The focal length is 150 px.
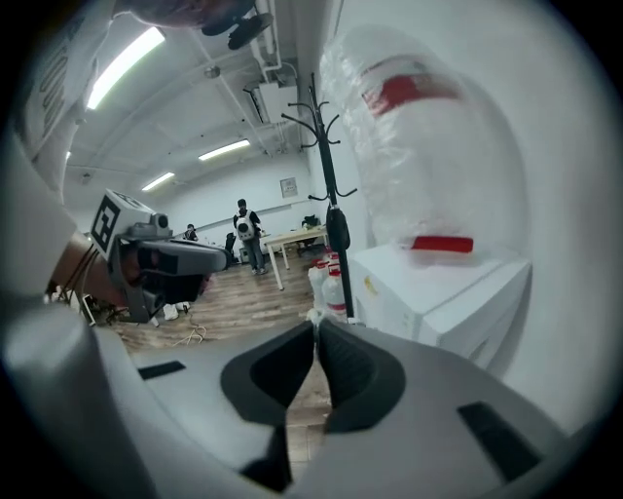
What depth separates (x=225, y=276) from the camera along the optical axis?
3.486 metres

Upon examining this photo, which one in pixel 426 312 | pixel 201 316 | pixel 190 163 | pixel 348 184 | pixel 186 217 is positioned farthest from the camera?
pixel 186 217

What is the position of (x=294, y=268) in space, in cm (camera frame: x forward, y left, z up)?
(316.4, 45.3, -46.7)

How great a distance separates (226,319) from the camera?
1603 mm

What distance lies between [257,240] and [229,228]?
186.9 centimetres

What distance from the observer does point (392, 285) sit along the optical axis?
195 millimetres

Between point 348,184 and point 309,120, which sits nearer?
point 348,184

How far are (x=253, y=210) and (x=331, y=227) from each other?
4.194 metres

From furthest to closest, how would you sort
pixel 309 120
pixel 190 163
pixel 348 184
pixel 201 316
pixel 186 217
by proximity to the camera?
pixel 186 217, pixel 190 163, pixel 309 120, pixel 201 316, pixel 348 184

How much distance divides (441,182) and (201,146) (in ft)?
14.892

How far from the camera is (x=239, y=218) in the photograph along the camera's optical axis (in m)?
2.941

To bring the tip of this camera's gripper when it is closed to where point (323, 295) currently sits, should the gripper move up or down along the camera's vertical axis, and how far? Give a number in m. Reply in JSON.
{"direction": "down", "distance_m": 0.378}

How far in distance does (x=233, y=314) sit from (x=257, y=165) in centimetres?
420.7

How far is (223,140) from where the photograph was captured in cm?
278.4

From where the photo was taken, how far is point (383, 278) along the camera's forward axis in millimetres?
220

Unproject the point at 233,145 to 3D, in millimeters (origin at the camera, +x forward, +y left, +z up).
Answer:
(2605, 1803, 2228)

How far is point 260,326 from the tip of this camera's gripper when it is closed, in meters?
1.666

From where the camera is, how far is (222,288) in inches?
104.18

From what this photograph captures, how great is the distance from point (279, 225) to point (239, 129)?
291.0 centimetres

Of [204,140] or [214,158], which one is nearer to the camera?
[204,140]

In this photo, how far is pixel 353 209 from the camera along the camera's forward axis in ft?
3.743

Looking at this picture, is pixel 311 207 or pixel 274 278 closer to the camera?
pixel 274 278

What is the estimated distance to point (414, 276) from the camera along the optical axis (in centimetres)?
19.1

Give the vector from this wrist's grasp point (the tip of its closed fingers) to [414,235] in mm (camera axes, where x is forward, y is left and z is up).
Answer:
(91, -157, 71)

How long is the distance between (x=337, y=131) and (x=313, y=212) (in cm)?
369.0

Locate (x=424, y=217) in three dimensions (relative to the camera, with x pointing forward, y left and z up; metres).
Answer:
(0.181, -0.158, 0.042)

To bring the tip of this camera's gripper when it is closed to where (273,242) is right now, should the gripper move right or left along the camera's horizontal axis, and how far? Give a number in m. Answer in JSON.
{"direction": "left", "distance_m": 0.588}
